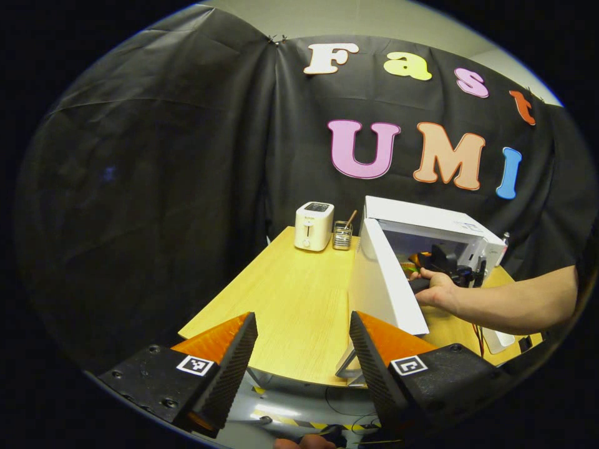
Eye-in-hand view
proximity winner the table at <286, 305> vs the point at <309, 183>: The table at <286, 305>.
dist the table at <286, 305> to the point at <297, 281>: 4 inches.
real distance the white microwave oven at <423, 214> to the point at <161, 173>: 29 inches.
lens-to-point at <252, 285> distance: 21 inches.
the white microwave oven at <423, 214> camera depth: 19 inches.
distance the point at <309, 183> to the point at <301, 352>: 30 inches.
